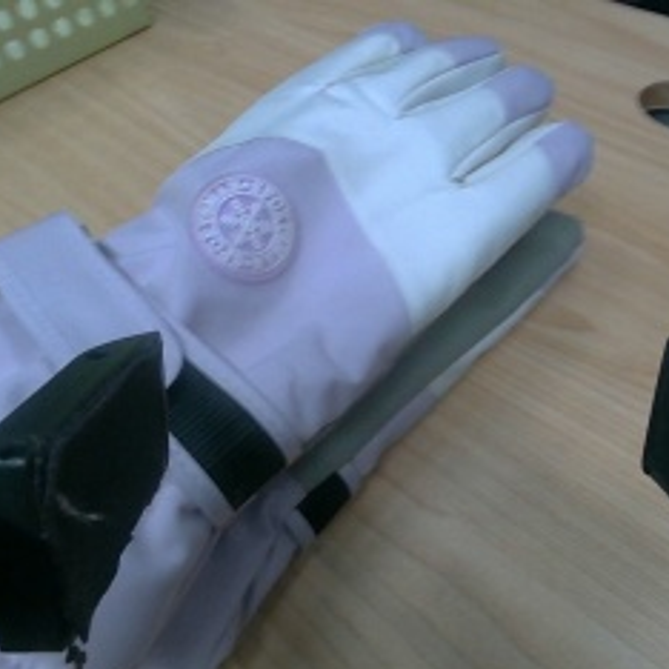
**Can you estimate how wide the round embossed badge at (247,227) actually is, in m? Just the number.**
0.027

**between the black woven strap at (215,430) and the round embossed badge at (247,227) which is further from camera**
round embossed badge

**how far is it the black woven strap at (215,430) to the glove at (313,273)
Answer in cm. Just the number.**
5.2

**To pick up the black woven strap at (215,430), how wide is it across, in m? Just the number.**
0.015

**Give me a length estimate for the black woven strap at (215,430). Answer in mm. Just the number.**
31

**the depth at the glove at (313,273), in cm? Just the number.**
16.6

